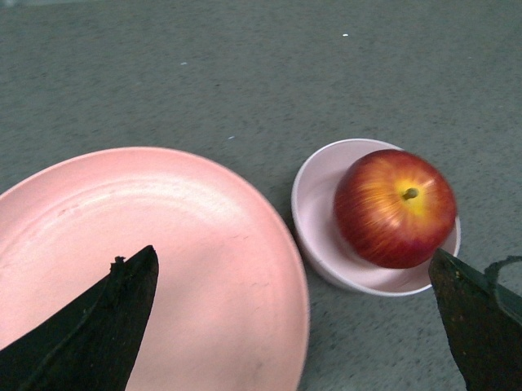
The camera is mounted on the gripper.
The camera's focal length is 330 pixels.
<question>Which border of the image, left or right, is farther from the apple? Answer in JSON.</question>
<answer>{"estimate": "left"}</answer>
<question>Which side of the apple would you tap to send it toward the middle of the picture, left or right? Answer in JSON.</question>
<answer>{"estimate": "right"}</answer>
